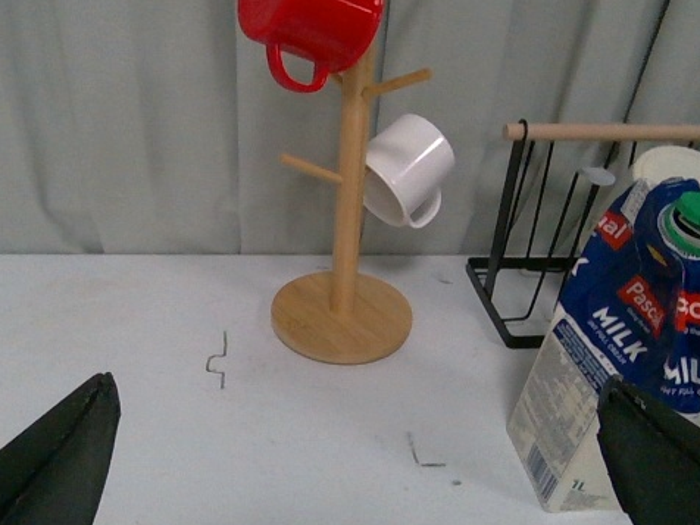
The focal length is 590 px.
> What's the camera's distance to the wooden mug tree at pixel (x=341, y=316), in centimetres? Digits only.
50.7
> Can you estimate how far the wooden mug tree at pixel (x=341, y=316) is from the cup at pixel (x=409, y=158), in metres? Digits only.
0.147
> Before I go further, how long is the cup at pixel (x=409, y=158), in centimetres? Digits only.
9.0
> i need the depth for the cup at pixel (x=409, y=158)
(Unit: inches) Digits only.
17.8
